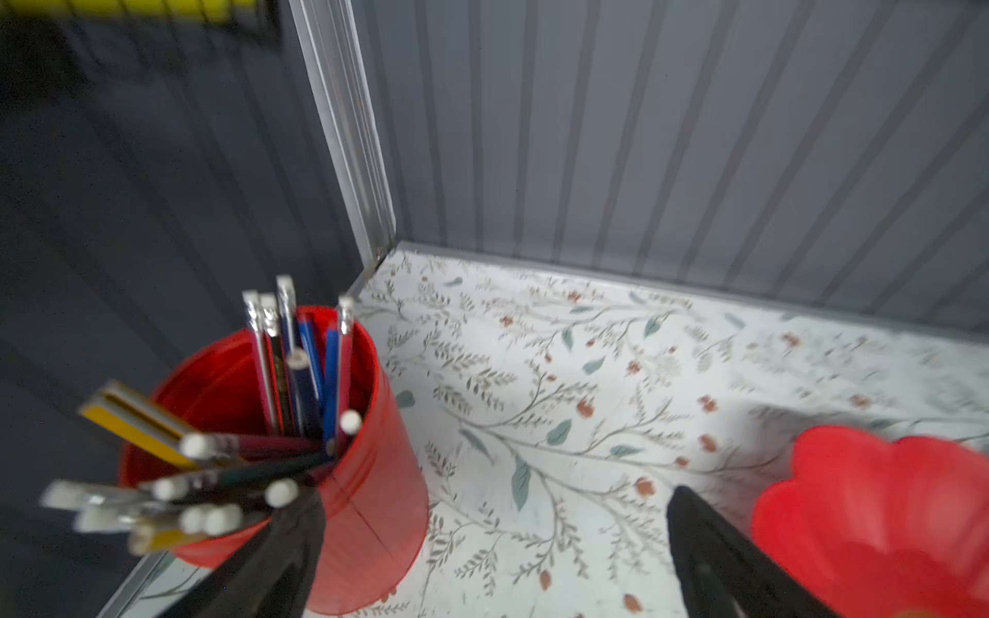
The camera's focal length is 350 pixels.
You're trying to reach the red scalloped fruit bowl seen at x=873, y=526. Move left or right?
right

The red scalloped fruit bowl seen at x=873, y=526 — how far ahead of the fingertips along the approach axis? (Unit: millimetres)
93

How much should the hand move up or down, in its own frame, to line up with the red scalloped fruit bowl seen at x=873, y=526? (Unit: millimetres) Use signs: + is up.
-155

